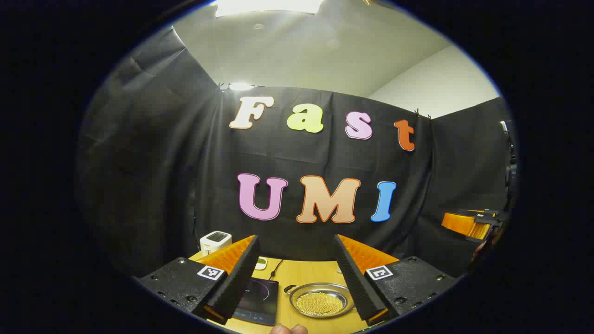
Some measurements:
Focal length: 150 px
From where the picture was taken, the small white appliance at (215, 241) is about 60.1 centimetres away.
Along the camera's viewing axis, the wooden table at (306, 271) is 65.2 centimetres out.
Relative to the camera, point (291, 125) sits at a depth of 93.6 centimetres.
